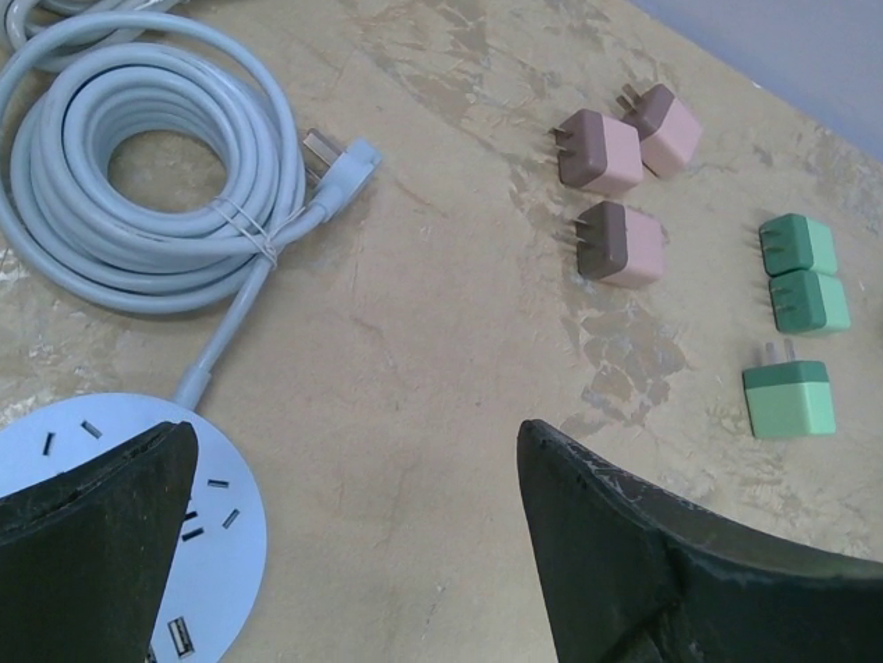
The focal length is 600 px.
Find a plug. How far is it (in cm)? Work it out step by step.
Location: (669, 127)
Edges: (647, 92), (683, 167)
Size in pixels = √((683 - 647)² + (167 - 92)²) = 83 px
Real size ≈ 5.5 cm
Distance from the camera = focal length · real size / size in pixels = 600 · 5.5 / 83 = 39.8 cm
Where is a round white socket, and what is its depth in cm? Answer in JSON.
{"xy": [74, 429], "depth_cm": 20.4}
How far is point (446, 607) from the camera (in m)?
0.27
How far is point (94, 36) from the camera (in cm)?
25.0
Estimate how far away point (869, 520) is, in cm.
41.5
